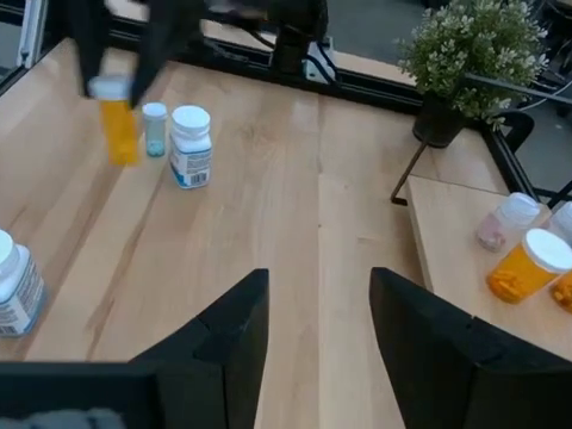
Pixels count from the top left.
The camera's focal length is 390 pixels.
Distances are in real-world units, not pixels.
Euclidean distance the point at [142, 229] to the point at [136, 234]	0.3 inches
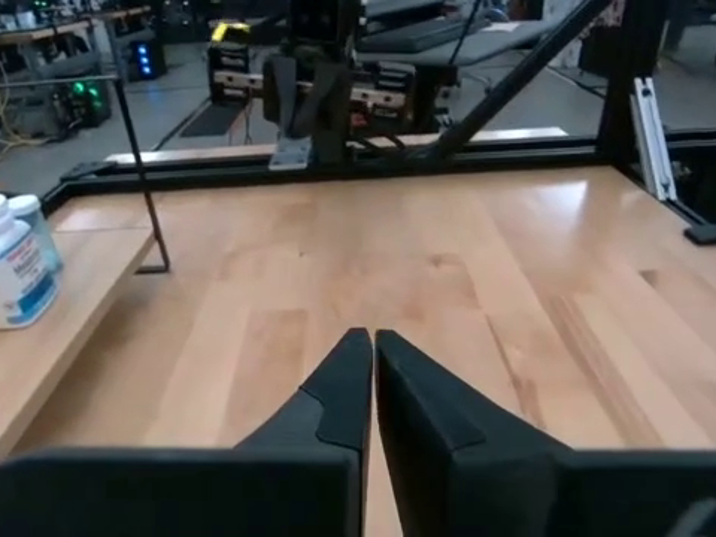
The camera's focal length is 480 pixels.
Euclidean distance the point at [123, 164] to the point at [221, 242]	11.4 inches
